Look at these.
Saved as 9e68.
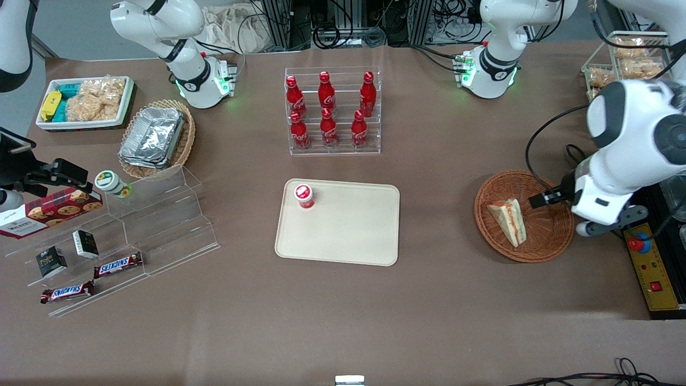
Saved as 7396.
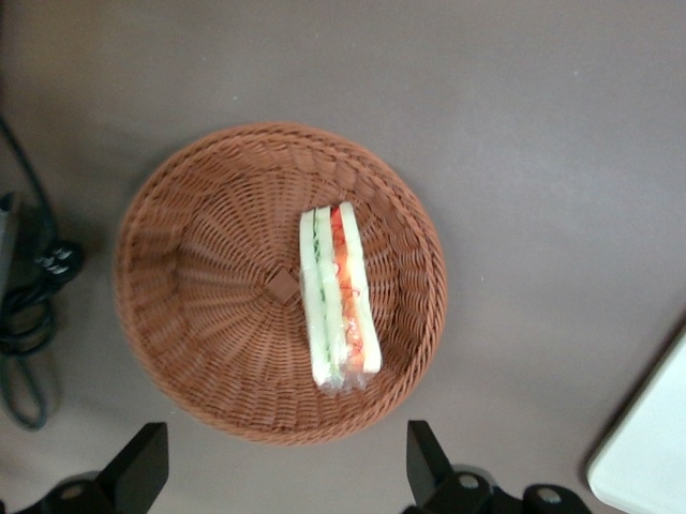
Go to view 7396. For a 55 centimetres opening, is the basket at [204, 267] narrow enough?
yes
